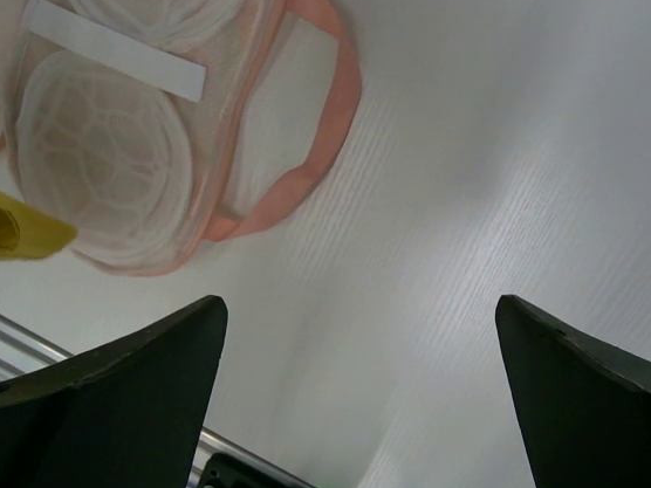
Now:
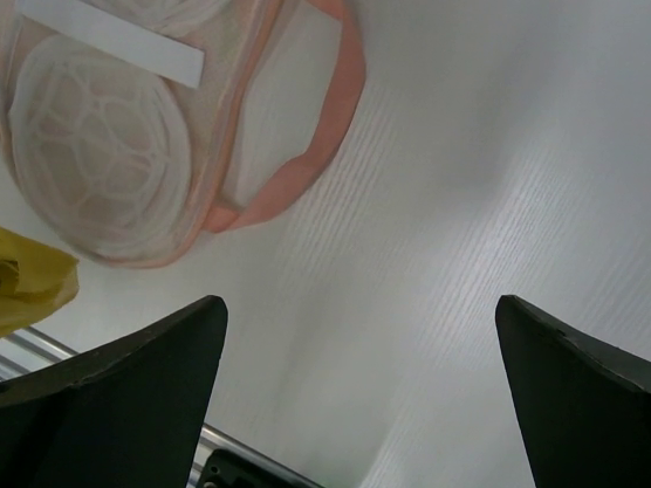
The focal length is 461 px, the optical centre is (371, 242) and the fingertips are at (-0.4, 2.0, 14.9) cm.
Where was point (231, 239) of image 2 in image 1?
[231, 247]
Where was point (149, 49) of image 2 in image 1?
[152, 65]
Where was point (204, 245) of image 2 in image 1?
[205, 253]
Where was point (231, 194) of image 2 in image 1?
[230, 204]
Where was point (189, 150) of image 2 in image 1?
[190, 161]
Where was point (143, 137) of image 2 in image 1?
[146, 149]
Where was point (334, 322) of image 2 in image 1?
[331, 327]
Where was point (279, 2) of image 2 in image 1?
[278, 20]
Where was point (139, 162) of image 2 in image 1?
[142, 172]
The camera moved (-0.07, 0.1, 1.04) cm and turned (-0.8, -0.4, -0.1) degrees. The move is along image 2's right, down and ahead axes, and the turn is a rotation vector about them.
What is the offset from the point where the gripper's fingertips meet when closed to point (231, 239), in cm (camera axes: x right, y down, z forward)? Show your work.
Match in image 1: (231, 247)
Lens distortion: small
With the camera's turn undone = (231, 247) rotated by (0.8, 0.4, 0.1) degrees = (235, 240)
Shift in x = 235 - 231 = 4 px, too small to triangulate
Depth ~ 33.6 cm
Right of the camera = (x - centre x) * depth / focal length = (231 - 371) * 33.6 / 461 = -10.2 cm
Down from the camera = (y - centre y) * depth / focal length = (239 - 242) * 33.6 / 461 = -0.2 cm
Offset = (right, down, depth) - fingertips = (-10.2, -0.2, 33.6) - (-0.4, 2.0, 14.9) = (-9.8, -2.2, 18.7) cm
Between the fingers? no
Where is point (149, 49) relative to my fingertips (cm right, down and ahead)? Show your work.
Match in image 1: (152, 65)
Lens distortion: small
With the camera's turn undone = (152, 65) rotated by (0.8, 0.4, 0.1) degrees = (155, 58)
Shift in y = 58 - 49 = 9 px, too small to triangulate
Depth ~ 28.2 cm
Right of the camera ~ -13.8 cm
Down from the camera ~ -12.0 cm
Offset = (right, down, depth) - fingertips = (-13.8, -12.0, 28.2) - (-0.4, 2.0, 14.9) = (-13.4, -14.0, 13.3) cm
Between the fingers? no
